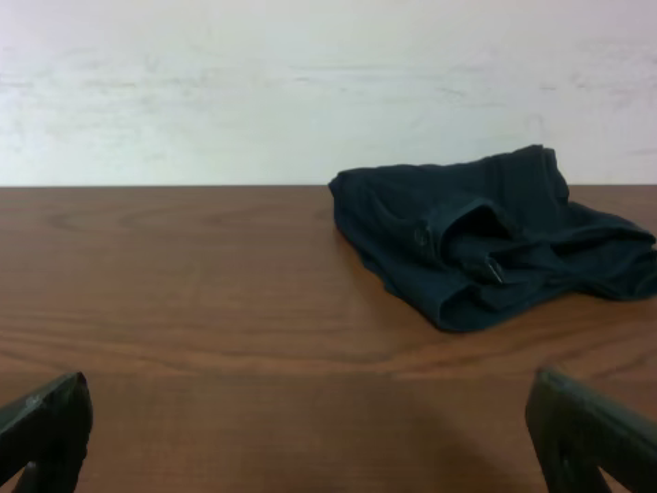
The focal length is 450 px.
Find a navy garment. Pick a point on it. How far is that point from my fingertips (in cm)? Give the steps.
Where the fingertips would meet: pixel (304, 407), depth ≈ 9.5 cm
Navy garment: pixel (471, 234), depth ≈ 37.7 cm
Ahead = object depth - fingertip depth = 37.7 - 9.5 = 28.2 cm
Right of the fingertips ≈ 14.2 cm
Down from the fingertips ≈ -4.3 cm
Total distance = sqrt(ahead^2 + right^2 + down^2) = sqrt(28.2^2 + 14.2^2 + (-4.3)^2) = 31.9 cm
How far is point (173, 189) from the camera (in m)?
0.621
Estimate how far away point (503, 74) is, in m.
0.542
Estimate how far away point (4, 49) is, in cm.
54.8
